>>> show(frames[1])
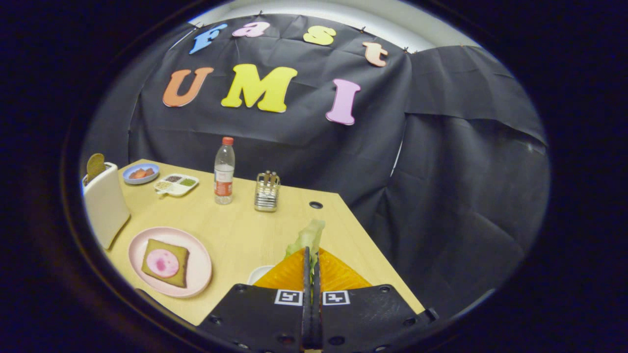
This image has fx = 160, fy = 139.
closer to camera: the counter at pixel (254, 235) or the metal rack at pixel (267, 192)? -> the counter
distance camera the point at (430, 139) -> 68.7cm
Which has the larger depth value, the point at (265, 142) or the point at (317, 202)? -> the point at (265, 142)
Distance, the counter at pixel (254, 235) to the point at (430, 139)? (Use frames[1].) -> 94.6cm
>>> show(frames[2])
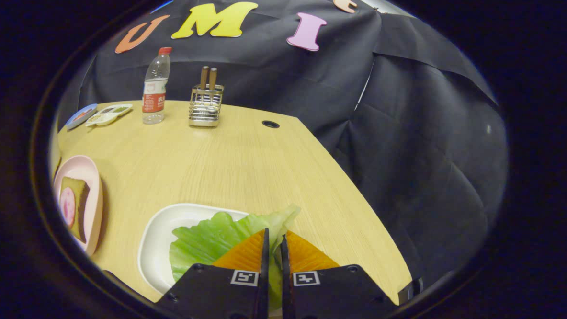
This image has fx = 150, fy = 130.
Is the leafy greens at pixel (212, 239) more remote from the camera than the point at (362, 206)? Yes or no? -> no
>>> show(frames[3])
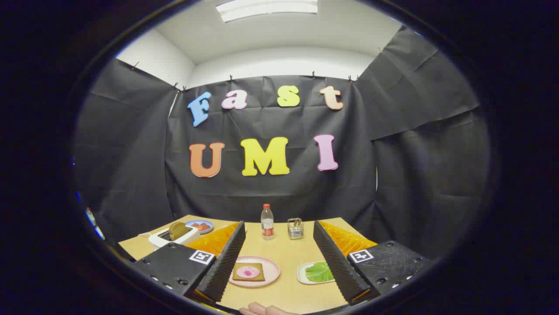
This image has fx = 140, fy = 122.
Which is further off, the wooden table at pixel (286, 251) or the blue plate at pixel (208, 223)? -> the blue plate
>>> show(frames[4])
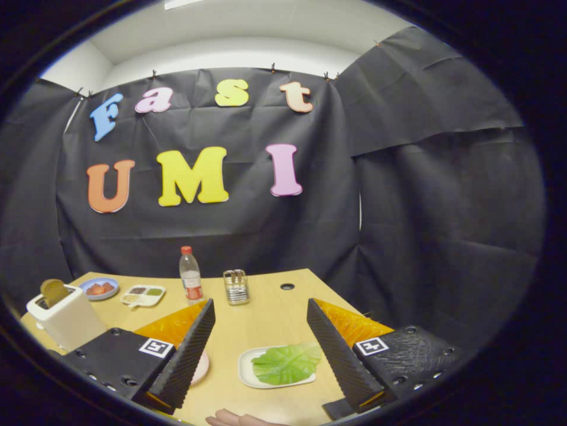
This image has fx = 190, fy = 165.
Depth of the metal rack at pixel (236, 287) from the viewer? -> 55.5cm
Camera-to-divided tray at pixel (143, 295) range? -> 47.8cm
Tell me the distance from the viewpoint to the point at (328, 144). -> 102.9cm
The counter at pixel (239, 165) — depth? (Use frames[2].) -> 27.8cm
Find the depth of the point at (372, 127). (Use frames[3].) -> 100.7cm
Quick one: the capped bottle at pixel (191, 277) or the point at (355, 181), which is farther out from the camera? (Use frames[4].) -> the point at (355, 181)
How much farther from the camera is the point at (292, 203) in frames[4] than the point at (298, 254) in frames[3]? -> 52.9cm
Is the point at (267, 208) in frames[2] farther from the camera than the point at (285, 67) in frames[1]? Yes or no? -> no
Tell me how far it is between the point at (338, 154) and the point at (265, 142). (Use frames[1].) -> 41.0cm
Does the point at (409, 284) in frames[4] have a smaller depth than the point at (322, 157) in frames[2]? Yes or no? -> no
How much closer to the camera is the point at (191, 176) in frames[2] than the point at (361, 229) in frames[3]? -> 74.0cm
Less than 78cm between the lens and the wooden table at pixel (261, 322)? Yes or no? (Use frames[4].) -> yes
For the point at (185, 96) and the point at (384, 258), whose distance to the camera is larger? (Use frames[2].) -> the point at (185, 96)
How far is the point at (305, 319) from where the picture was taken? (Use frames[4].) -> 47.0cm
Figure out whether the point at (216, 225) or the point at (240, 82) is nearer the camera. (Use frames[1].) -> the point at (216, 225)
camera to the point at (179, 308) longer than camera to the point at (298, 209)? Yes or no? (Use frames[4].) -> no
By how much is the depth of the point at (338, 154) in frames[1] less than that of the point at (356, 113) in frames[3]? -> 18.4cm
